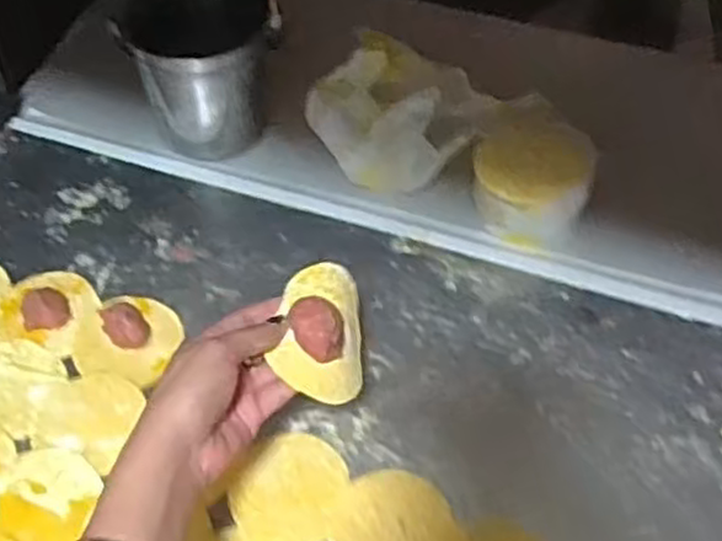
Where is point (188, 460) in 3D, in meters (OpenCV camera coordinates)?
(-0.091, 0.100, 0.437)

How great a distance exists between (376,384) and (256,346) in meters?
0.168

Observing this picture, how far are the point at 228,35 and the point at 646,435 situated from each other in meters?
0.465

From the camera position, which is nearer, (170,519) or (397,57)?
(170,519)

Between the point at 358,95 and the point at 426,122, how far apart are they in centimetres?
6.7

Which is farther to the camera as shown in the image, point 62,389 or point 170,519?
point 62,389

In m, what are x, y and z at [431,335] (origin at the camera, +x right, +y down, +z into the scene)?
(0.055, 0.051, 0.658)

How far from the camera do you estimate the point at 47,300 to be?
0.645 meters

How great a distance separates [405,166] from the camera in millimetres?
731

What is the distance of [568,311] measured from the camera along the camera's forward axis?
677 mm

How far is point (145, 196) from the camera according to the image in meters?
0.735

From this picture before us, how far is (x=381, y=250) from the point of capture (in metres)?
0.709

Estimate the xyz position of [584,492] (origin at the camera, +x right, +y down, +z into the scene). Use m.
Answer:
(0.155, 0.154, 0.590)

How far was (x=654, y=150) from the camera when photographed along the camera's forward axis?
0.811m

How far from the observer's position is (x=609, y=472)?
1.969ft

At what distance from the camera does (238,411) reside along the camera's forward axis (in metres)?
0.485

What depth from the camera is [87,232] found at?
709mm

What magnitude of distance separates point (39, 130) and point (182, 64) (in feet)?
0.583

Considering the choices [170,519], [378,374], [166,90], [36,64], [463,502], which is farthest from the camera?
[36,64]

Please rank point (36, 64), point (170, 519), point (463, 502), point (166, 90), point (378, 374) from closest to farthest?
point (170, 519)
point (463, 502)
point (378, 374)
point (166, 90)
point (36, 64)

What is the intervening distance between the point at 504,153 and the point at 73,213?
37.7 cm

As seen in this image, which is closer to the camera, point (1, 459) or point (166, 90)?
point (1, 459)

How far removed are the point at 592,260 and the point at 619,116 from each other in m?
0.161
